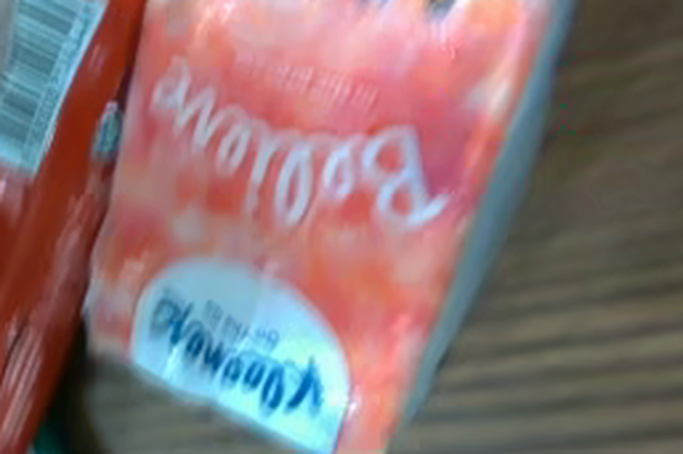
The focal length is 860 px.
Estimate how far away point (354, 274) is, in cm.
11.7
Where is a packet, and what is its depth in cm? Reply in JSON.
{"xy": [354, 17], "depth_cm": 10.7}
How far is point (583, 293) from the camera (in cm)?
12.9
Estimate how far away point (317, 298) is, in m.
0.120
